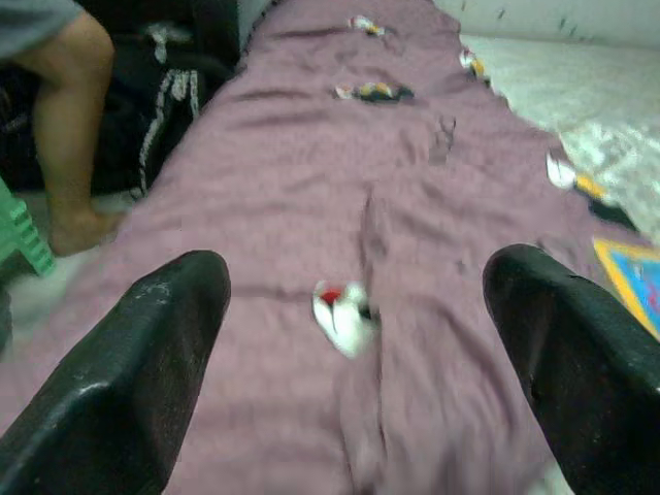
- What depth does the camera see pixel 183,56 at, in cm? A rough figure will do.
- 100 centimeters
- Estimate the extra distance from the camera to pixel 202,215 compared with pixel 427,466. (Unit: cm) A rough figure will do.
- 21 centimeters
- Depth of pixel 488,88 from the viewer, in cm? A rough figure will do.
- 78 centimeters
